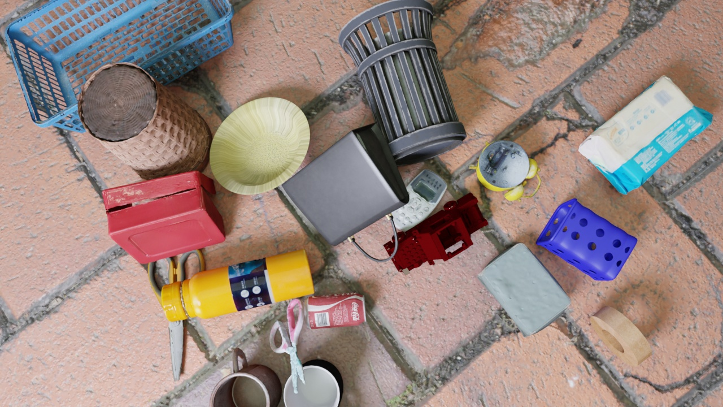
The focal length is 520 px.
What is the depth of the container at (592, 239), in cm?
83.5
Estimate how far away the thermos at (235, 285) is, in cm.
84.3
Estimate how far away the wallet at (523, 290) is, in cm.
84.3
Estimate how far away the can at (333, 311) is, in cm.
84.9
